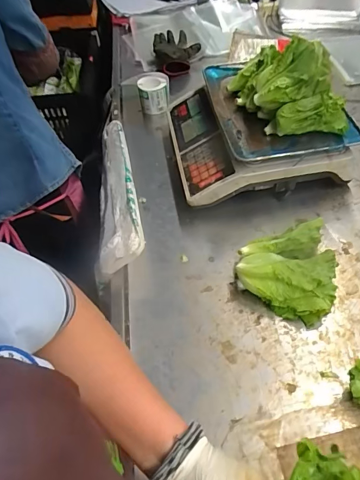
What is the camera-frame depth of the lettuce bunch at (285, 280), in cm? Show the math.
Opposite edges: (309, 219), (309, 328)
Physical span across the view ~ 17.4 cm
Apparent span = 328 - 219 = 109 px
Focal length ~ 370 px
Depth = focal length * physical span / apparent span = 370 * 17.4 / 109 = 59.1 cm
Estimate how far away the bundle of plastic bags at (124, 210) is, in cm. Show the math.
Opposite edges: (112, 120), (106, 281)
Physical span across the view ~ 30.0 cm
Apparent span = sqrt((112 - 106)**2 + (281 - 120)**2) = 161 px
Depth = focal length * physical span / apparent span = 370 * 30.0 / 161 = 68.9 cm
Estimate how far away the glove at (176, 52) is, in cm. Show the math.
Opposite edges: (152, 49), (201, 49)
Physical span across the view ~ 13.9 cm
Apparent span = 201 - 152 = 49 px
Depth = focal length * physical span / apparent span = 370 * 13.9 / 49 = 105.0 cm
